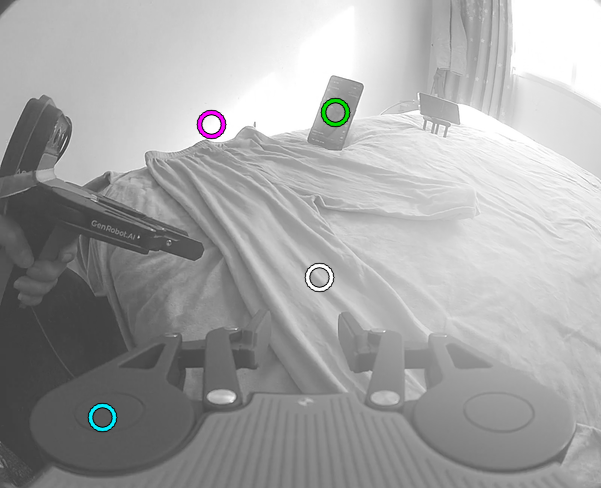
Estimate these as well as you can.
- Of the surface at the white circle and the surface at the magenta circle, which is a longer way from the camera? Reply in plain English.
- The surface at the magenta circle is further away.
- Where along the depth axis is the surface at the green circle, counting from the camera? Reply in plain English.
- 53.1 centimetres.
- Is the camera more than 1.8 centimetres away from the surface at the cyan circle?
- yes
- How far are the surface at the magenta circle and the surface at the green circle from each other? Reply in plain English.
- Best guess: 72.9 centimetres.
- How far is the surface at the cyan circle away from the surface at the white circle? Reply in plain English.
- Around 21.9 centimetres, point to point.
